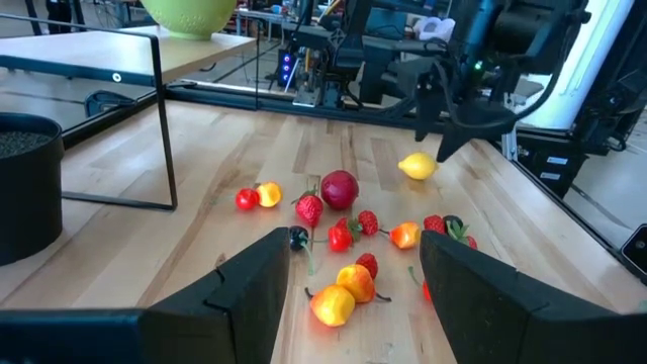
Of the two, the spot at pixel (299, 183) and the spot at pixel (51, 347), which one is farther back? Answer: The spot at pixel (299, 183).
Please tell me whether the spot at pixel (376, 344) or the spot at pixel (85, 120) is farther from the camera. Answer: The spot at pixel (85, 120).
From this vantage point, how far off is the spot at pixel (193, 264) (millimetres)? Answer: 309 mm.
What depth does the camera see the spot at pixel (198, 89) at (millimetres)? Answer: 729 mm.
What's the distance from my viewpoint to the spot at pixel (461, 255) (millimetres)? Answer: 84 mm.
